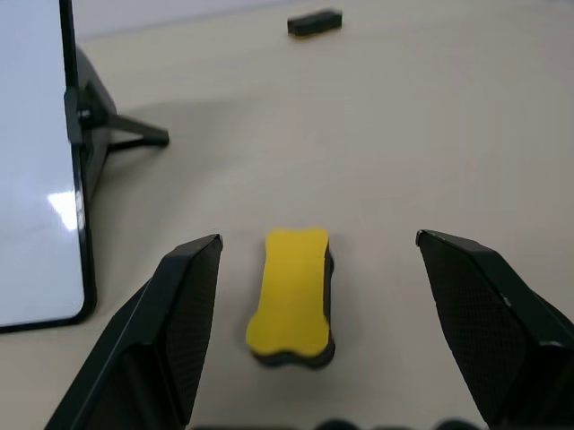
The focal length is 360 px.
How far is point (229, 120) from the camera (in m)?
0.302
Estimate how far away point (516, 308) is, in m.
0.063
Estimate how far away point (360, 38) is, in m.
0.402
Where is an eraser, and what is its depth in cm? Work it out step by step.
Position in the image: (292, 296)
Opposite edges: (288, 229), (291, 363)
Size in pixels = √((291 - 288)² + (363 - 229)²) = 134 px
Actual size ≈ 6.8 cm
Distance = focal length · actual size / size in pixels = 360 · 6.8 / 134 = 18.3 cm
